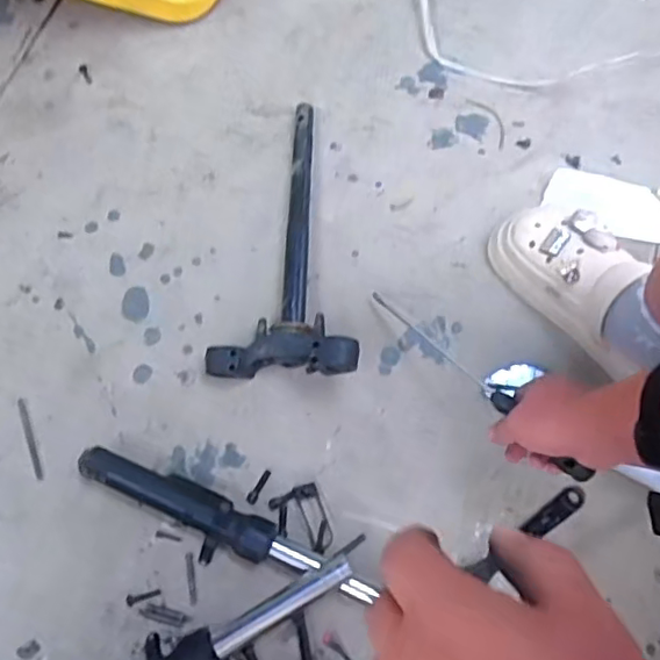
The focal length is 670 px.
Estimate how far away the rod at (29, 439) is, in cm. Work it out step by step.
Edges: (20, 398), (41, 480)
Real size ≈ 9.4 cm
Apparent size = √((41 − 20)² + (480 − 398)²) = 85 px
Depth = focal length × real size / apparent size = 670 × 9.4 / 85 = 74.1 cm
